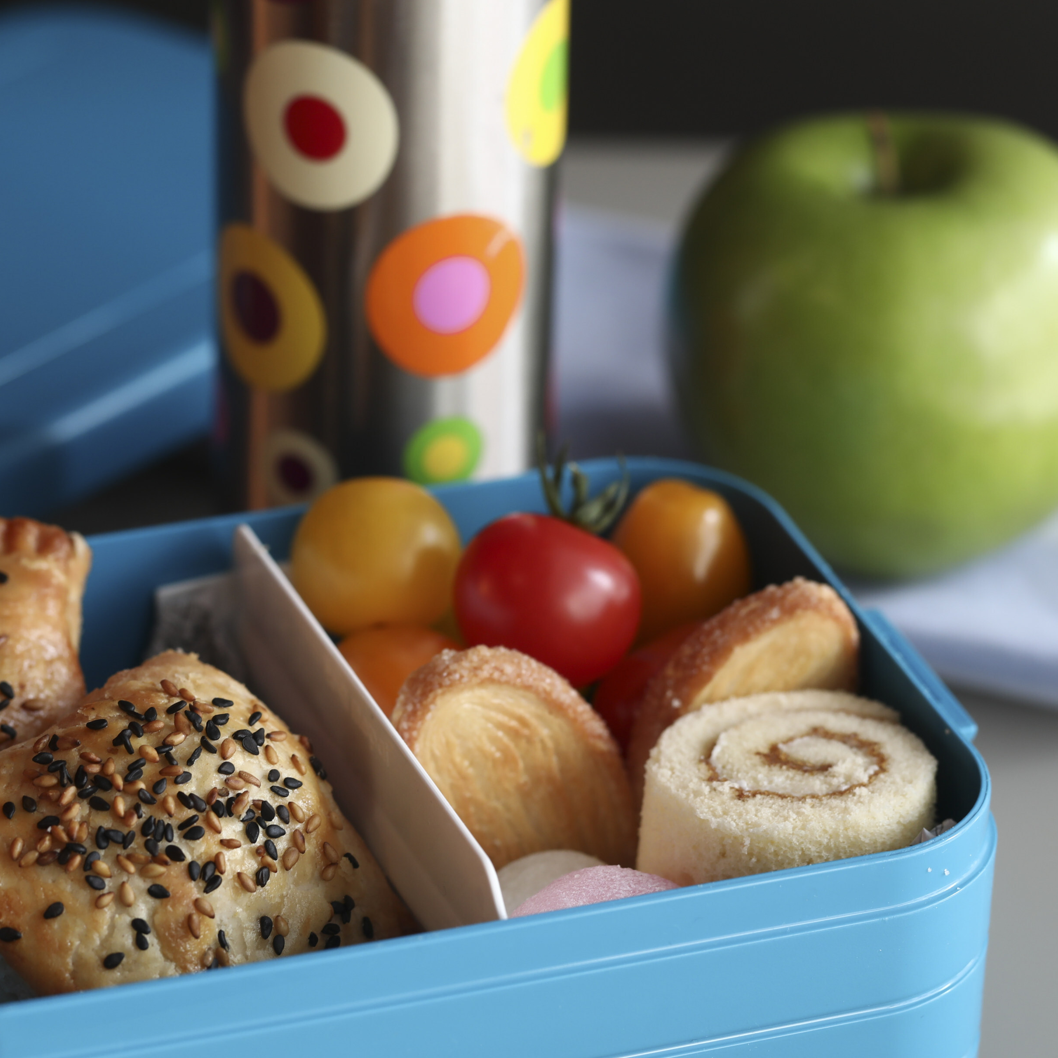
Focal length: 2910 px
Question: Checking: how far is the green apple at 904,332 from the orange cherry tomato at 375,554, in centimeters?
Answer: About 12.3 centimeters

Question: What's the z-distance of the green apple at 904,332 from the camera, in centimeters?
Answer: About 51.4 centimeters

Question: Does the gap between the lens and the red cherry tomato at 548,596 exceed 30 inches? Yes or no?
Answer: No

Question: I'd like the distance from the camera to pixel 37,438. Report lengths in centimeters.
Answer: About 52.7 centimeters

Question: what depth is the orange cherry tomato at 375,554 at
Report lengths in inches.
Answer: About 17.5 inches

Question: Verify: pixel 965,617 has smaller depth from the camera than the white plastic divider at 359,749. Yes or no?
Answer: No

